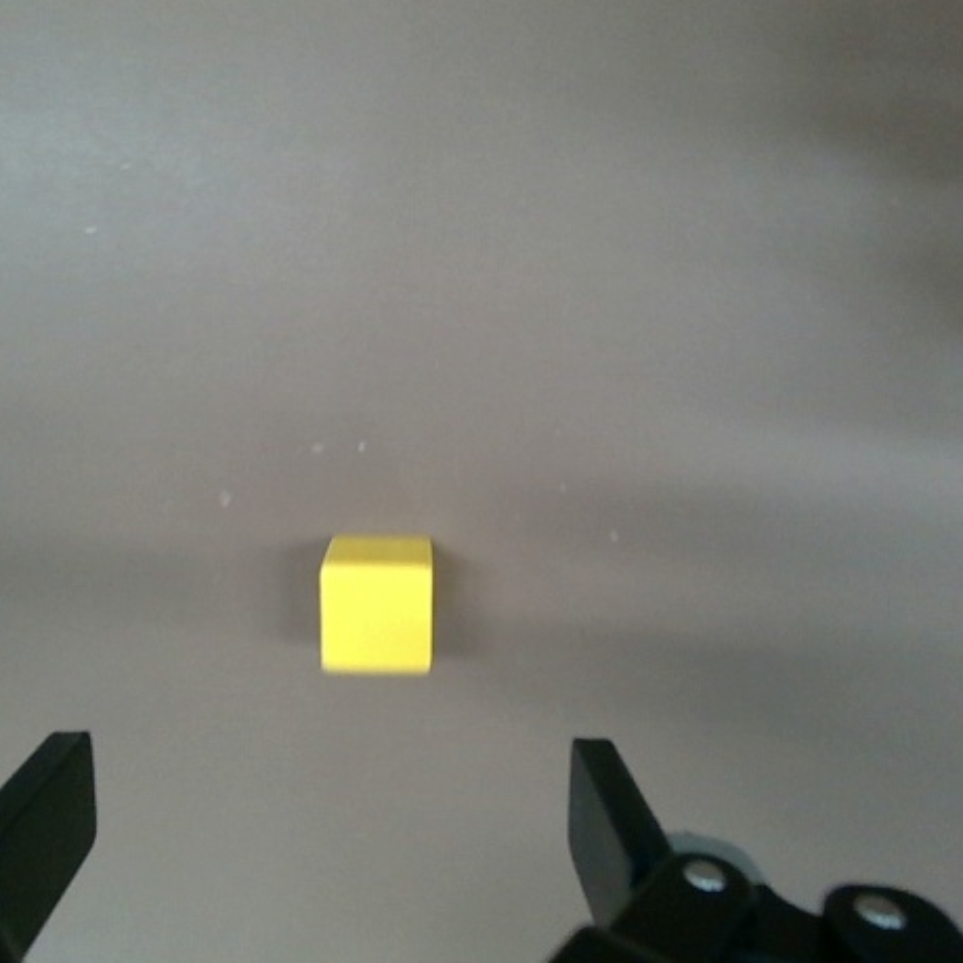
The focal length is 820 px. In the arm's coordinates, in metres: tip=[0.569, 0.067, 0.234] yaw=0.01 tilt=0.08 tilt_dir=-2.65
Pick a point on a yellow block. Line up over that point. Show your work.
Yellow block: pixel (376, 584)
Spot straight below the gripper: (400, 510)
Offset right in the image ≈ -0.008 m
Offset up in the image ≈ -0.024 m
Image right, in the arm's axes = (cos(yaw), sin(yaw)) = (cos(0.01), sin(0.01)) = (1.000, 0.010)
Image up, in the arm's axes = (-sin(yaw), cos(yaw)) = (-0.010, 1.000)
Move = offset right · image right + offset up · image up = -0.008 · (1.000, 0.010) + (-0.024) · (-0.010, 1.000) = (-0.008, -0.024) m
Goal = tip + move = (0.569, 0.067) + (-0.008, -0.024) = (0.561, 0.043) m
Distance to move = √((-0.008)² + (-0.024)²) = 0.025 m
Lined up to begin with (within 0.02 m)? 0.025 ≥ 0.02, so no
